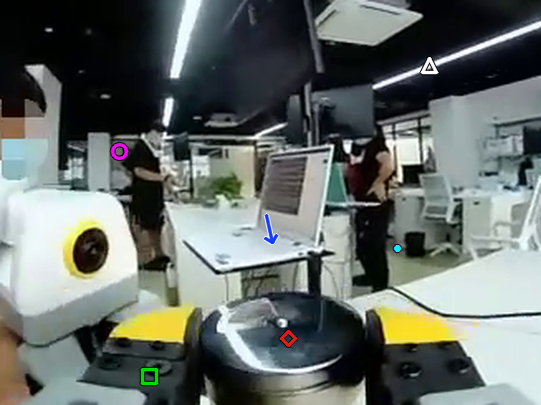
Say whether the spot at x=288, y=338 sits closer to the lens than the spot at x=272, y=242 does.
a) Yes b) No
a) Yes

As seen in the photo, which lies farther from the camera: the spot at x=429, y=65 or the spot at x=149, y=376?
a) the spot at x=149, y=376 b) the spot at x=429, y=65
b) the spot at x=429, y=65

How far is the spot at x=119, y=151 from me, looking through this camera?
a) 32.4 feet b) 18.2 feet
b) 18.2 feet

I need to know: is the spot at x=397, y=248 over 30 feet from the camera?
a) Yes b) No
b) No

